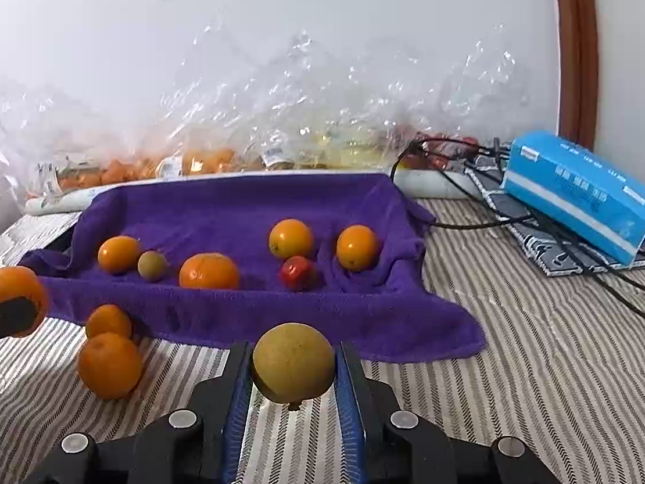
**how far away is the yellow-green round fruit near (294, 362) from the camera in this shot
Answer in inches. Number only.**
4.1

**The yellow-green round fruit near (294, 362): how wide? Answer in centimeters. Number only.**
2.6

